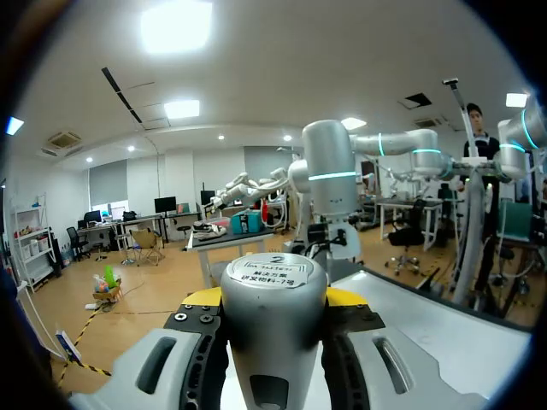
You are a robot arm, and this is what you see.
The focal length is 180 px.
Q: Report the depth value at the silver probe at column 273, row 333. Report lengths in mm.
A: 64 millimeters
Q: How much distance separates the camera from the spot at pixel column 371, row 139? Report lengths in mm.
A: 641 millimeters
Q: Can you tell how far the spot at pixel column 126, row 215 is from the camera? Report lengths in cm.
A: 357.9 centimeters
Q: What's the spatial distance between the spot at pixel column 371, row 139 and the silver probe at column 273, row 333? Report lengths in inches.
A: 30.8 inches
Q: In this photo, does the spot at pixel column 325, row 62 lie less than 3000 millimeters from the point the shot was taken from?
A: yes
